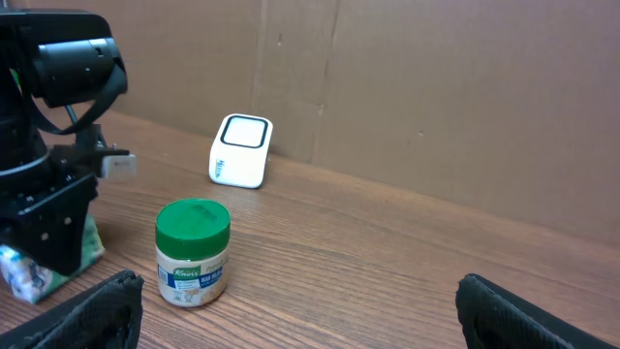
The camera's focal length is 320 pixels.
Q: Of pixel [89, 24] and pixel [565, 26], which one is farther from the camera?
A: Pixel [565, 26].
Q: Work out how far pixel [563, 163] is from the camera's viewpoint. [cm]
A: 52.9 centimetres.
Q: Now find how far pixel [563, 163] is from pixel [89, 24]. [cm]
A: 67.6 centimetres.
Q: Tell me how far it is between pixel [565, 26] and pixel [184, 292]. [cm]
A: 62.1 centimetres.
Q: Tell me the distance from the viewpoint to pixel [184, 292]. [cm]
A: 28.0 centimetres.
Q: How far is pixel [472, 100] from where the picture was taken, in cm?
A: 53.5 centimetres.
